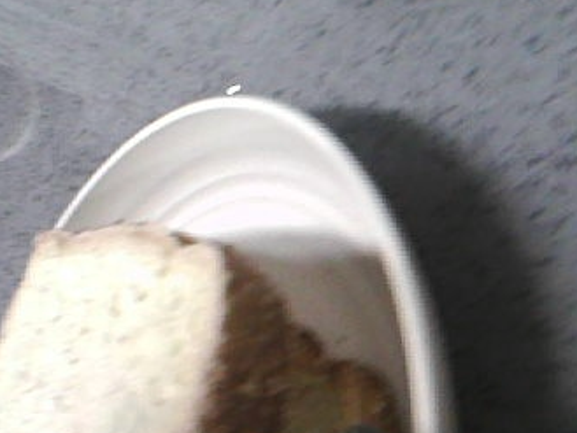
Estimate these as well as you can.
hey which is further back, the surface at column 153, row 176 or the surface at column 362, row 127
In terms of distance to the camera, between the surface at column 153, row 176 and the surface at column 362, row 127 the larger belongs to the surface at column 153, row 176.

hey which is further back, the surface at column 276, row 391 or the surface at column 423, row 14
In terms of distance to the camera, between the surface at column 276, row 391 and the surface at column 423, row 14 the larger belongs to the surface at column 423, row 14.

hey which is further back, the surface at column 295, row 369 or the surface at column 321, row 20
In terms of distance to the camera, between the surface at column 295, row 369 and the surface at column 321, row 20 the larger belongs to the surface at column 321, row 20.

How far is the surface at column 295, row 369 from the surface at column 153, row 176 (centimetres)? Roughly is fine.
The vector from the surface at column 295, row 369 to the surface at column 153, row 176 has a length of 11 centimeters.

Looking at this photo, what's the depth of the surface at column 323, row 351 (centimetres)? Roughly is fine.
The surface at column 323, row 351 is at a depth of 18 centimeters.

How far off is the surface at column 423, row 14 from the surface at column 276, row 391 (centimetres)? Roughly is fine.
Measured point to point, the surface at column 276, row 391 and the surface at column 423, row 14 are 11 centimeters apart.

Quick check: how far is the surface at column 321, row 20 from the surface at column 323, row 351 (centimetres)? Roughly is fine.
Straight-line distance, the surface at column 321, row 20 to the surface at column 323, row 351: 11 centimeters.

